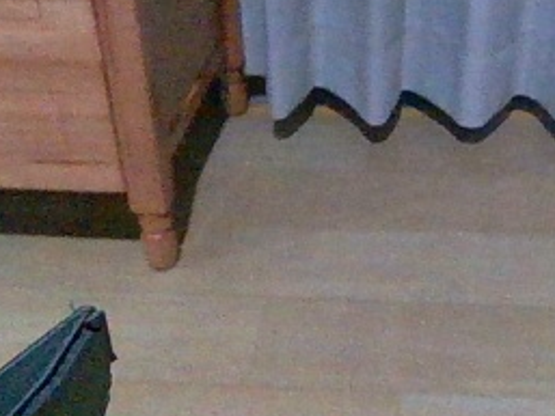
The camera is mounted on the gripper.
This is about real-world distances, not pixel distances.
Euclidean pixel (309, 389)–pixel (156, 67)	13.5 inches
pixel (156, 67) camera depth	33.8 inches
pixel (167, 134) z-depth	35.5 inches
depth to pixel (486, 104)	44.2 inches
